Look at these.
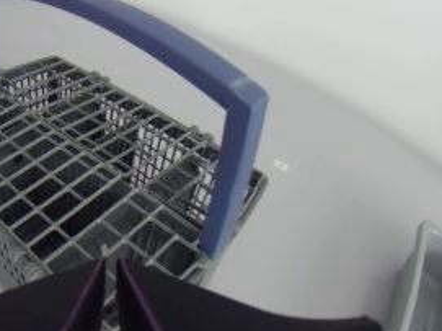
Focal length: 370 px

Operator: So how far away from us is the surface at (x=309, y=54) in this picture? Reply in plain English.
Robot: The surface at (x=309, y=54) has a depth from the camera of 662 millimeters.
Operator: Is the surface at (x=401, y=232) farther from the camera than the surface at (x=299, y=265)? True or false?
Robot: True
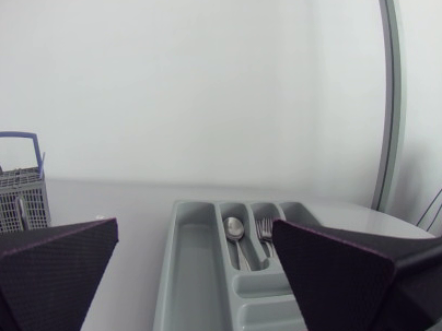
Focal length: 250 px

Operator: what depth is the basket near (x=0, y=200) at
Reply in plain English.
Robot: The photo places the basket near (x=0, y=200) at a depth of 321 millimeters.
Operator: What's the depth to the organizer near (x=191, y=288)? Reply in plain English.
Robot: The camera sees the organizer near (x=191, y=288) at a depth of 326 millimeters.
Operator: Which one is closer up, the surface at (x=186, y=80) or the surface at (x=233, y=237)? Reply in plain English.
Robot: Comparing the surface at (x=186, y=80) and the surface at (x=233, y=237), the smaller distance from the camera belongs to the surface at (x=233, y=237).
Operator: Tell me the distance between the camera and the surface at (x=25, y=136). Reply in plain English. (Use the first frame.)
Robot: The camera sees the surface at (x=25, y=136) at a depth of 211 millimeters.
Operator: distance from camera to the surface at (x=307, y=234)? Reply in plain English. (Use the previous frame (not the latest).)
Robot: The range from the camera to the surface at (x=307, y=234) is 390 millimeters.
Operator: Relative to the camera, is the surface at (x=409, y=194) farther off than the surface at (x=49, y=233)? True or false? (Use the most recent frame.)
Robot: True
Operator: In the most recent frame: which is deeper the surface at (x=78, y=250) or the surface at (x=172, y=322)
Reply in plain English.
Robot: Depth comparison of the surface at (x=78, y=250) and the surface at (x=172, y=322): the farther is the surface at (x=172, y=322).
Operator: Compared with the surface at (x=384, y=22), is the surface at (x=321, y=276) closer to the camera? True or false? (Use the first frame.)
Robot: True
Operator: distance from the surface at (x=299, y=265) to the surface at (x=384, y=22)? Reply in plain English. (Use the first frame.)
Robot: A string stretched from the surface at (x=299, y=265) to the surface at (x=384, y=22) would measure 444 millimeters.
